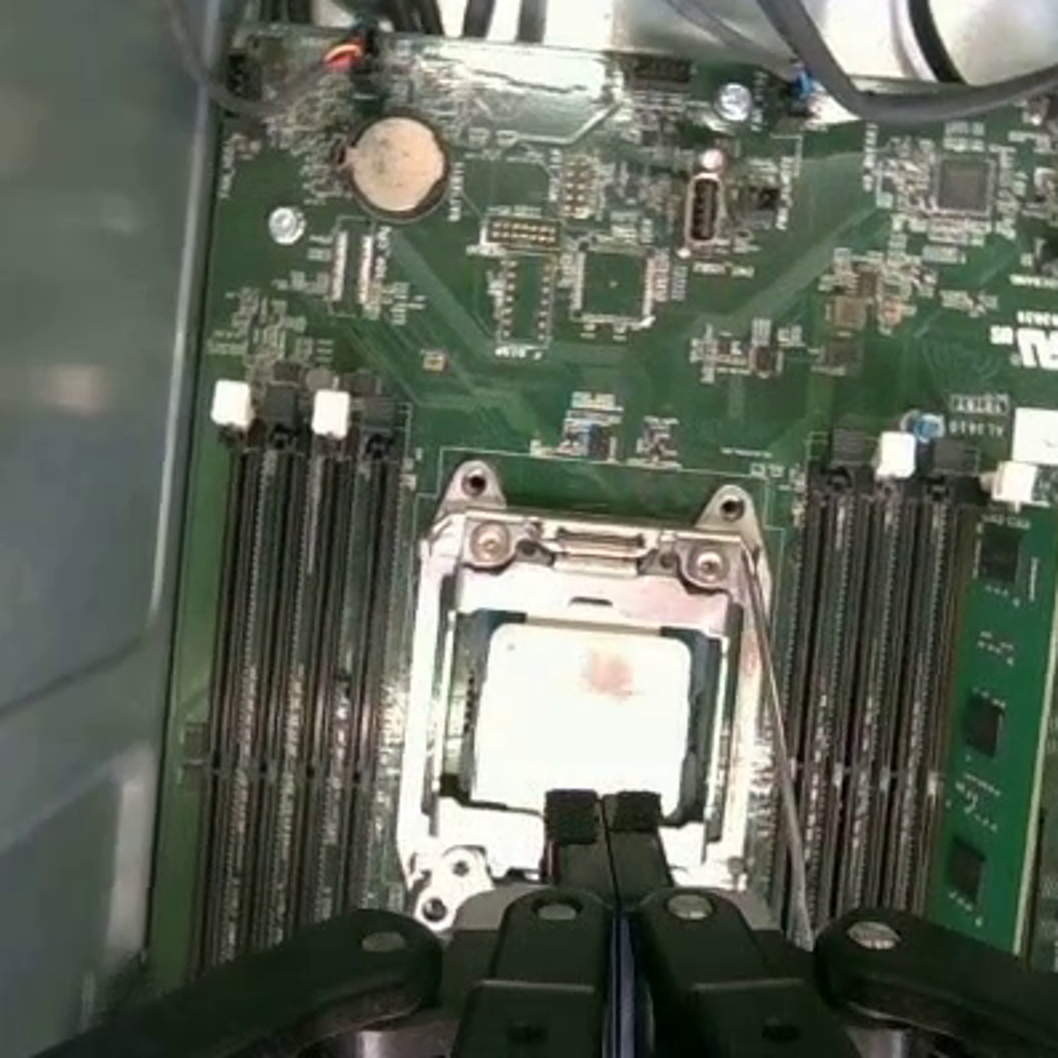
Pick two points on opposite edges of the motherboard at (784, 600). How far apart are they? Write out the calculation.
Physical size ≈ 17.2 cm
Opposite edges: (774, 904), (802, 87)
Size in the image = √((802 − 774)² + (904 − 87)²) = 817 px
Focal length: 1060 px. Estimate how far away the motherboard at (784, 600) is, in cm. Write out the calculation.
Depth = focal length × physical size / size in the image = 1060 × 17.2 / 817 = 22.3 cm
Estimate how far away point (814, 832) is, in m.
0.23
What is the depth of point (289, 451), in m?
0.22
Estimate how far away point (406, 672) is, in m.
0.23
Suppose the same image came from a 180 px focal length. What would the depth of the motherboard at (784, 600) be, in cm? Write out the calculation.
Depth = focal length × physical size / size in the image = 180 × 17.2 / 817 = 3.8 cm
